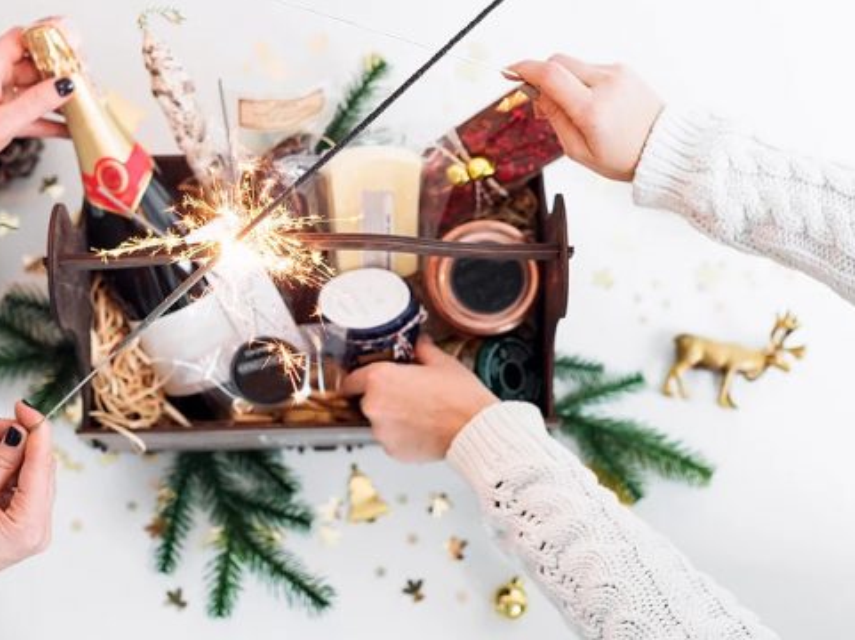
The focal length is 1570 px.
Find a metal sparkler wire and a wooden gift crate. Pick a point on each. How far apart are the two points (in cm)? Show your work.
Metal sparkler wire: at (304, 178), depth ≈ 93.0 cm
Wooden gift crate: at (278, 432), depth ≈ 113.4 cm
Offset in the image plane ≈ 17.3 cm
Depth offset = 113.4 - 93.0 = 20.4 cm
Distance = √(offset in the image plane² + depth offset²) = √(17.3² + 20.4²) = 26.7 cm
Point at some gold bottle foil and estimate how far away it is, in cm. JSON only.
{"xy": [91, 127], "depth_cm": 110.5}
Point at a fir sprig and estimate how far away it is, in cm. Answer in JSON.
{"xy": [240, 525], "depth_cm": 121.3}
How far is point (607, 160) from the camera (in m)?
1.053
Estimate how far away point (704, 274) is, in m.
1.268
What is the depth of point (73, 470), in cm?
123.5
